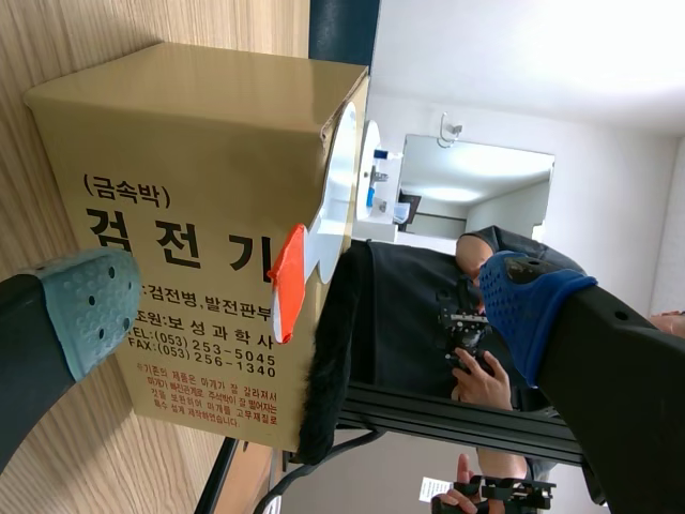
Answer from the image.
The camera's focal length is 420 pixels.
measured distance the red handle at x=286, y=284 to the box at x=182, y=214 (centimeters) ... 7.2
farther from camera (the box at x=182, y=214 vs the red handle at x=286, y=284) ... box
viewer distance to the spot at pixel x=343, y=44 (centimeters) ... 54.4
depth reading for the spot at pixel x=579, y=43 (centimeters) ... 178.6
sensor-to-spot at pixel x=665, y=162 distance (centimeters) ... 249.5
